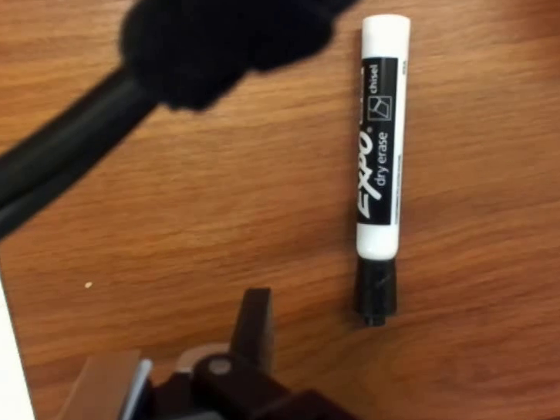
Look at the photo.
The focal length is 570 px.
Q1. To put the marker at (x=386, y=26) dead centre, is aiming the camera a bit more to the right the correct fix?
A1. yes

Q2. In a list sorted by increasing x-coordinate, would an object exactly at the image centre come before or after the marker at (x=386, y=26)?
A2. before

